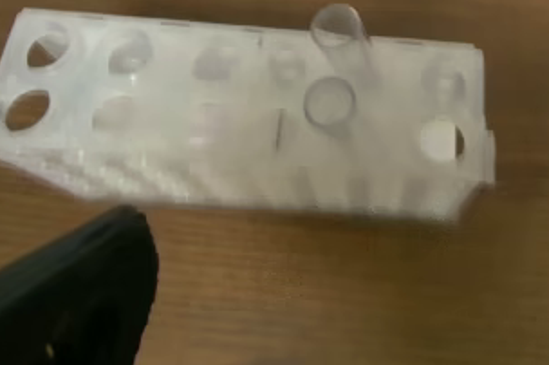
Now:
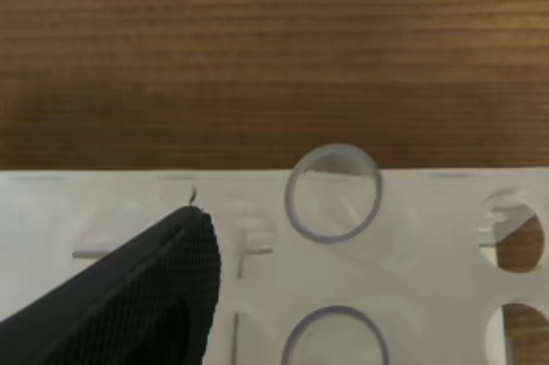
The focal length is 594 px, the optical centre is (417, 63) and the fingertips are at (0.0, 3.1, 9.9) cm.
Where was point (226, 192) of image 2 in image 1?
[280, 43]
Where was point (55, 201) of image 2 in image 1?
[183, 40]
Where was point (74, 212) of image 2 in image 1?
[193, 48]
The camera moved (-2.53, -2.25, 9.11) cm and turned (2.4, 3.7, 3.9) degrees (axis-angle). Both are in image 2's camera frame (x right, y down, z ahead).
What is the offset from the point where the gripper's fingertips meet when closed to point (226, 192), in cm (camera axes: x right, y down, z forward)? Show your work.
Same point in image 1: (280, 43)
Lens distortion: small
Without the rotation = (280, 43) rotated by (-2.4, -3.7, -3.9) degrees = (239, 79)
Disparity in y = 79 - 192 = -113 px
Pixels from centre = 79 - 63 = 16 px
Depth = (focal length * move down - pixels from centre * move ahead) / disparity = (594 * (-2.25) - 16 * 9.11) / (-113) = (-1336.5 - 145.76) / (-113) = -1482.26 / (-113) = 13.1 cm
Right of the camera = (x - centre x) * depth / focal length = (226 - 417) * 13.1 / 594 = -4.2 cm
Down from the camera = (y - centre y) * depth / focal length = (192 - 63) * 13.1 / 594 = 2.8 cm
Offset = (right, down, depth) - fingertips = (-4.2, 2.8, 13.1) - (0.0, 3.1, 9.9) = (-4.2, -0.3, 3.2) cm
Between the fingers? no
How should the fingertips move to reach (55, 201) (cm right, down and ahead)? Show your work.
Same point in image 1: (183, 40)
Lens distortion: small
Without the rotation = (183, 40) rotated by (-2.4, -3.7, -3.9) degrees = (137, 82)
Disparity in y = 82 - 201 = -119 px
Pixels from centre = 82 - 63 = 19 px
Depth = (focal length * move down - pixels from centre * move ahead) / disparity = (594 * (-2.25) - 19 * 9.11) / (-119) = (-1336.5 - 173.09) / (-119) = -1509.59 / (-119) = 12.7 cm
Right of the camera = (x - centre x) * depth / focal length = (55 - 417) * 12.7 / 594 = -7.7 cm
Down from the camera = (y - centre y) * depth / focal length = (201 - 63) * 12.7 / 594 = 3.0 cm
Offset = (right, down, depth) - fingertips = (-7.7, 3.0, 12.7) - (0.0, 3.1, 9.9) = (-7.7, -0.1, 2.8) cm
Between the fingers? no
